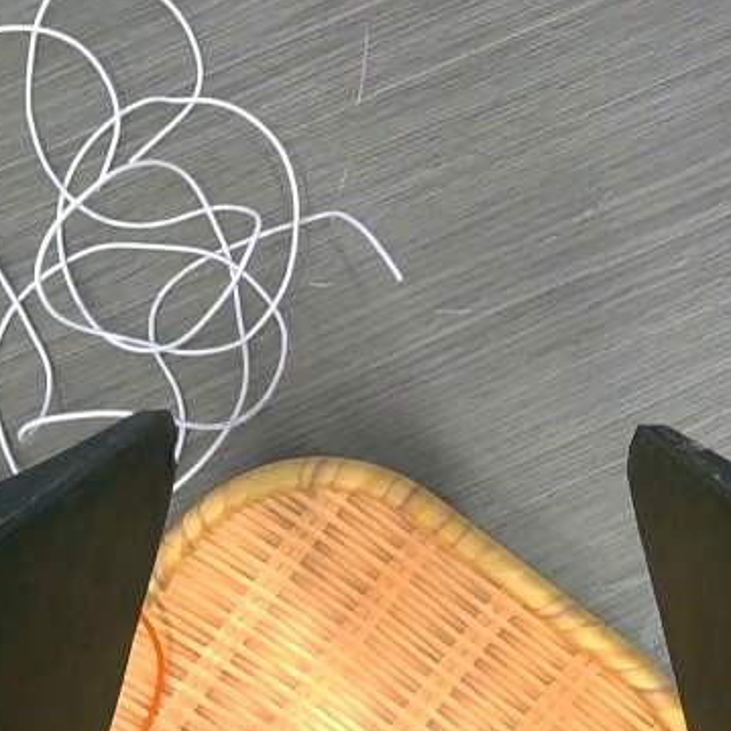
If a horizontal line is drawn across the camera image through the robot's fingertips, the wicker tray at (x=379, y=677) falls below it.
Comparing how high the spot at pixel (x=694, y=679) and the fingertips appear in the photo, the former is lower.
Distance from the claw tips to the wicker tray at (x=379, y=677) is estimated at 14 centimeters.
